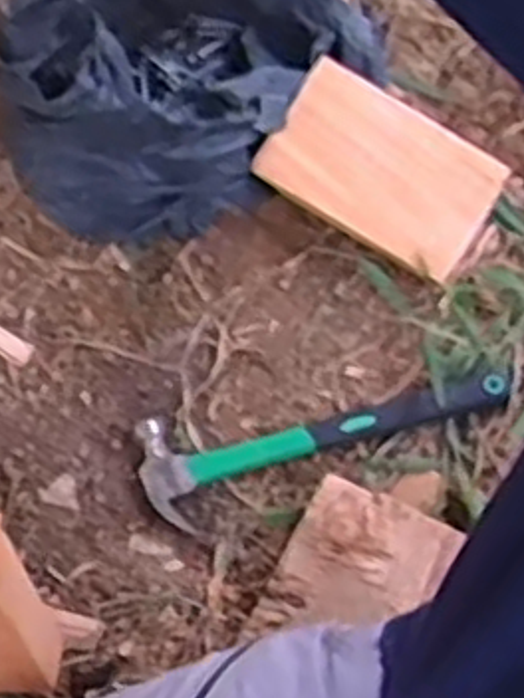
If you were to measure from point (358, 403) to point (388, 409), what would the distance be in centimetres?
3.0

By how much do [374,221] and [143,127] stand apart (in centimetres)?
17.3

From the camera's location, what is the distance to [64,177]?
2.819 feet

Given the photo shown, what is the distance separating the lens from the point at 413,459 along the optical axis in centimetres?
83.5

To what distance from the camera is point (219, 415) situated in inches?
33.42

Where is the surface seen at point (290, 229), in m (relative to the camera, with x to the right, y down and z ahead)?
(0.020, -0.086, 0.877)

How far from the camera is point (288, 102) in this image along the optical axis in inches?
33.19

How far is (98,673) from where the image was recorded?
2.565 feet

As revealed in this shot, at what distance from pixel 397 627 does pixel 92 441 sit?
0.289 metres

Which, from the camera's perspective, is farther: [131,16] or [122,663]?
[131,16]

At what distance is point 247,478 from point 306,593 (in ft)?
0.386

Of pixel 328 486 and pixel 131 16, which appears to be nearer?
pixel 328 486

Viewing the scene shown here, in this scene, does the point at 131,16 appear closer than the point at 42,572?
No

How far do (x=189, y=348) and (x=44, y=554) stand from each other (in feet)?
0.605

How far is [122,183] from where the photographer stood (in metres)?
0.847

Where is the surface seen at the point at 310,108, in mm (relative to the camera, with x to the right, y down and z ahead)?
(32, -165, 843)

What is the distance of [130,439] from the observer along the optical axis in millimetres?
842

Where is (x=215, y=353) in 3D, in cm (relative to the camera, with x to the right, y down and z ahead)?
(-3.4, 0.4, 85.8)

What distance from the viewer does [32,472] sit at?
2.713 feet

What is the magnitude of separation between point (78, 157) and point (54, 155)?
0.019 metres

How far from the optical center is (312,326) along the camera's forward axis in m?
0.865
